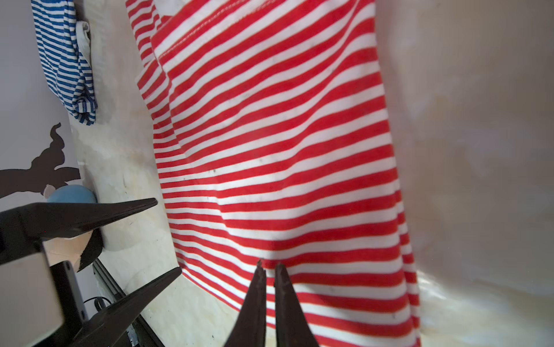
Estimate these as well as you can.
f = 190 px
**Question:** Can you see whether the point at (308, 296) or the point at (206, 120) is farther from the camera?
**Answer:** the point at (206, 120)

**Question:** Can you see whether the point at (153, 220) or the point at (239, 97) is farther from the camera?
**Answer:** the point at (153, 220)

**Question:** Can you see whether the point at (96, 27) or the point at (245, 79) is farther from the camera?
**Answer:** the point at (96, 27)

